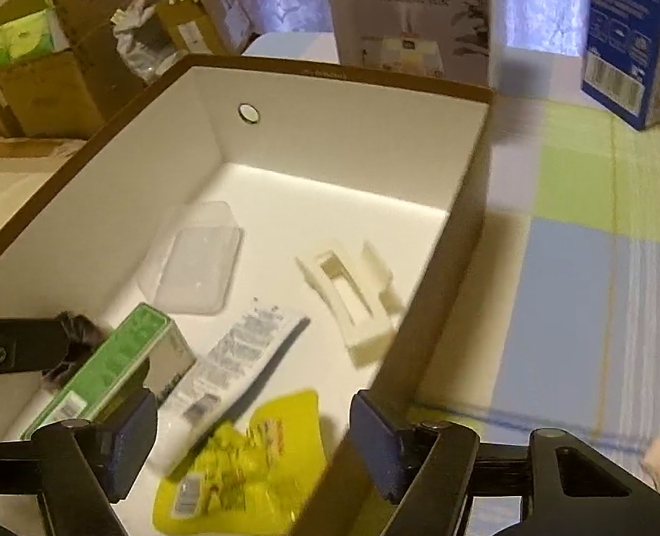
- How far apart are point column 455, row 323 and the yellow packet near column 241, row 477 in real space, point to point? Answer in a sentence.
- It's about 164 mm.
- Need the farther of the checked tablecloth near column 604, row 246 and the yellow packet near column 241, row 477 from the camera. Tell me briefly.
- Looks like the checked tablecloth.
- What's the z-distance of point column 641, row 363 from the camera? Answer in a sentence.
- Its depth is about 293 mm.
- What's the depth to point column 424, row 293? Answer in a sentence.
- Its depth is about 224 mm.
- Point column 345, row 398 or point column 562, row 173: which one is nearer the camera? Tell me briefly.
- Going with point column 345, row 398.
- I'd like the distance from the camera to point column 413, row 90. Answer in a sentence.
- Point column 413, row 90 sits about 324 mm away.
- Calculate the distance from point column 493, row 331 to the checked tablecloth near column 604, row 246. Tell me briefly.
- Roughly 120 mm in a straight line.
